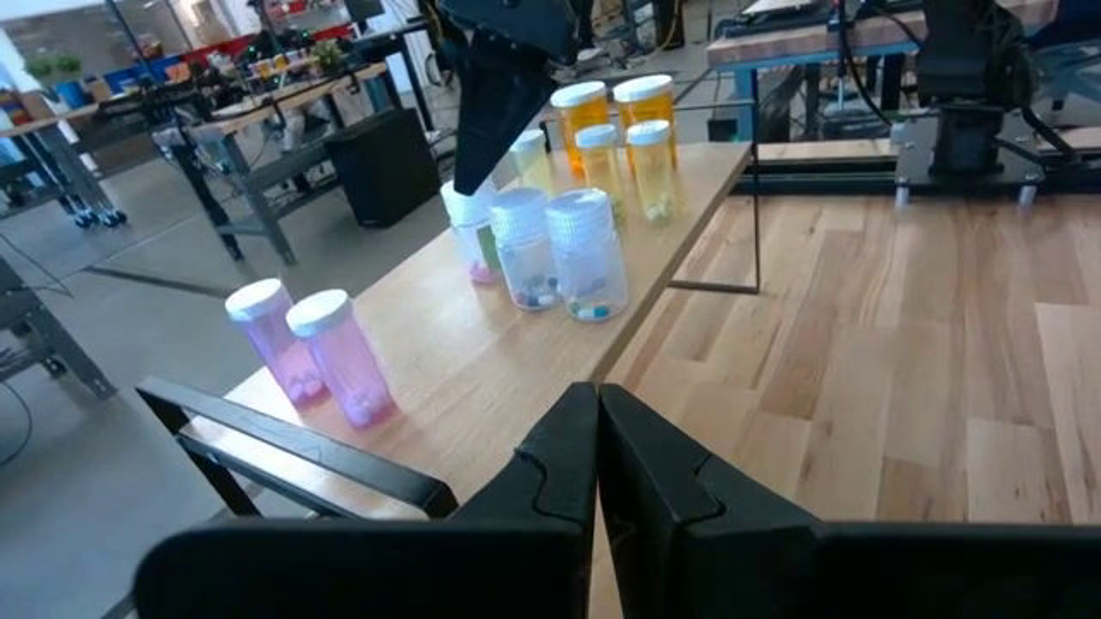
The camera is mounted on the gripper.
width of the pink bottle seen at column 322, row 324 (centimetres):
2
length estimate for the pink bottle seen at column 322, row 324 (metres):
0.06
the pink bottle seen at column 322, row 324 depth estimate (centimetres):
23
